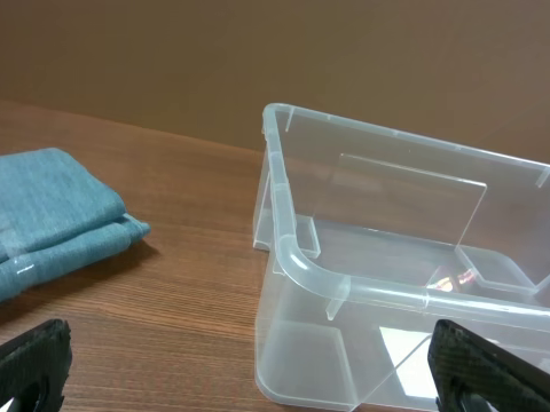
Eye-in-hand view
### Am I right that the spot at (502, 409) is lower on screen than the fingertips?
Yes.

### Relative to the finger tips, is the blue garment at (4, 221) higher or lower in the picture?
The blue garment at (4, 221) is higher in the picture.

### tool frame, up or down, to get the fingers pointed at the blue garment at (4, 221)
It's down.

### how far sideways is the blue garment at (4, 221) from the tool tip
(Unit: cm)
I'd say 20.0cm left.

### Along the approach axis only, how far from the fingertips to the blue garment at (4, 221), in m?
Around 0.190m forward.

